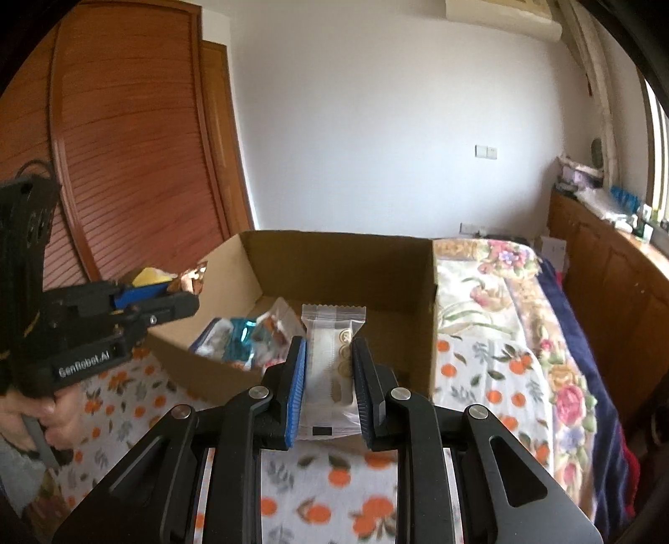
closer to viewer the spot at column 169, row 360 vs the spot at column 503, row 237: The spot at column 169, row 360.
closer to viewer the spot at column 384, row 350 vs the spot at column 315, row 226: The spot at column 384, row 350.
closer to viewer the spot at column 431, row 324 vs the spot at column 446, row 115: The spot at column 431, row 324.
